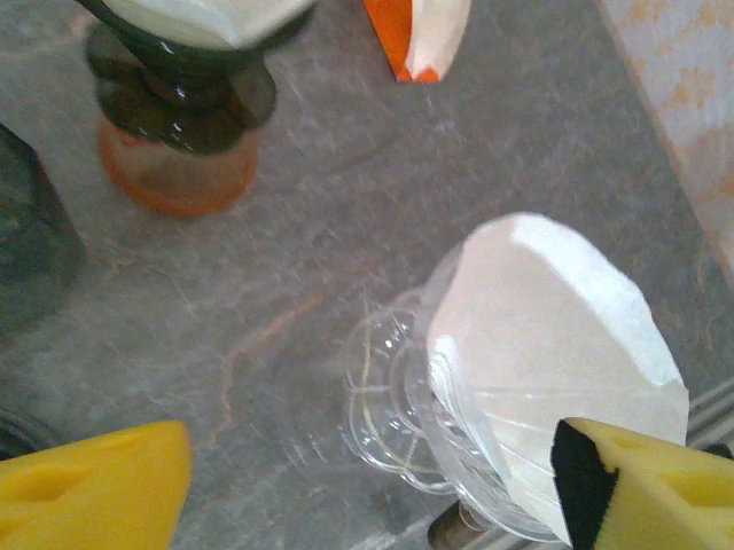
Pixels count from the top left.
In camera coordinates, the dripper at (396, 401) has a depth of 33.4 centimetres.
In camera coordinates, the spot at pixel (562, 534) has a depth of 13.6 centimetres.
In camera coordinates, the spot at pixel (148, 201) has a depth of 29.6 centimetres.
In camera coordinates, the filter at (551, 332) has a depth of 17.0 centimetres.
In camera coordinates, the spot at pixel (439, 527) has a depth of 27.4 centimetres.
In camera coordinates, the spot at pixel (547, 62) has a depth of 54.6 centimetres.
